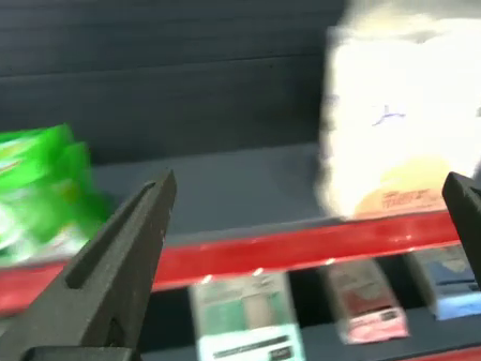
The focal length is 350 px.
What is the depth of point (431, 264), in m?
0.710
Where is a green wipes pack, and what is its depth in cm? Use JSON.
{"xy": [23, 204], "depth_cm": 25.2}
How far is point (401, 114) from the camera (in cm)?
27.0
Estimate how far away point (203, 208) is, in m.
0.354
